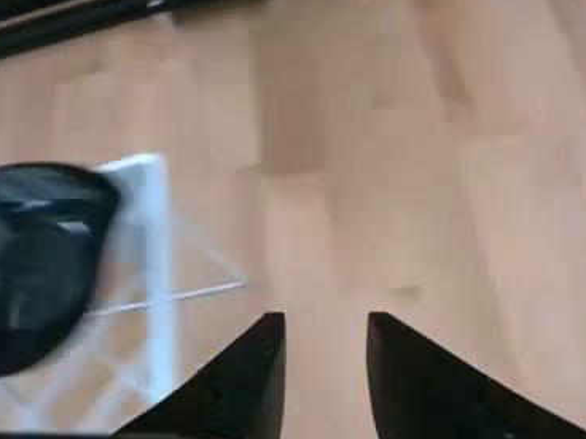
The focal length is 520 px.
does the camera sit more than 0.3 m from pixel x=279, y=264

yes

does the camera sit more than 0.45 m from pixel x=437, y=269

no

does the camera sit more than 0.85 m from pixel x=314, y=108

no

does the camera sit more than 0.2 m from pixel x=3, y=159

yes

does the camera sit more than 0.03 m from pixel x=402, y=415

yes

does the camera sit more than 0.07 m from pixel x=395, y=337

yes

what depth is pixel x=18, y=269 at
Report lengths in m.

0.189 m

